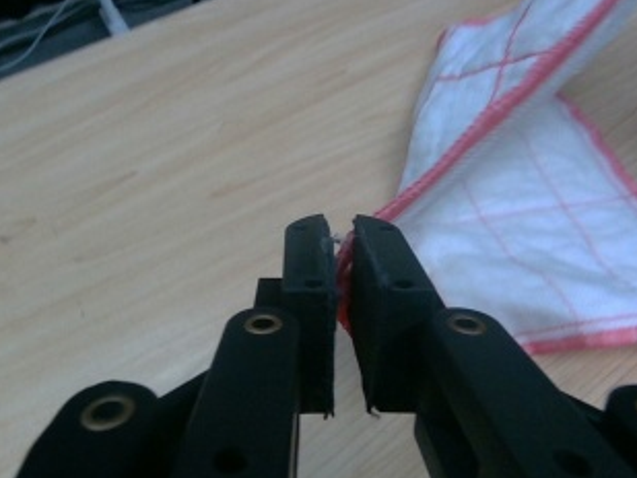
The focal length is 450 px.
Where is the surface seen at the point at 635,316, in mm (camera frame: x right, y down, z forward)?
(149, 36, 216)

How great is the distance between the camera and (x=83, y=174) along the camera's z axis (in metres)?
0.31

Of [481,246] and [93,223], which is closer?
[481,246]

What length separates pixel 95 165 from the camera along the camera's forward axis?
12.29 inches

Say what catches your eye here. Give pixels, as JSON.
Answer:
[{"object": "red hem", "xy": [341, 268]}]

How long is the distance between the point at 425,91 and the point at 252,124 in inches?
4.86

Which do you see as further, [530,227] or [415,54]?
[415,54]

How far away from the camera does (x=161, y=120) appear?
1.103 ft

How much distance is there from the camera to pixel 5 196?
30.1 centimetres

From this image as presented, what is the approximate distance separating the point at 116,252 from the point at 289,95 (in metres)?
0.17

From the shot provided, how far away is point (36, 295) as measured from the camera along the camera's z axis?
0.25 m

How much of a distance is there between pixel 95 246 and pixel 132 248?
25 millimetres

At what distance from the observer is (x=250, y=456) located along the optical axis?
48mm

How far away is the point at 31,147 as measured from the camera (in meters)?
0.33

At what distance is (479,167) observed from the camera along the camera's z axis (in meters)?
0.28

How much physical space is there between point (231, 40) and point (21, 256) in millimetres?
251

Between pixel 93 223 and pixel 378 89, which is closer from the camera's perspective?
pixel 93 223

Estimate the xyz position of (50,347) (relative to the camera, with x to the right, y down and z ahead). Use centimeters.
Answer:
(-14.3, 5.8, 23.0)
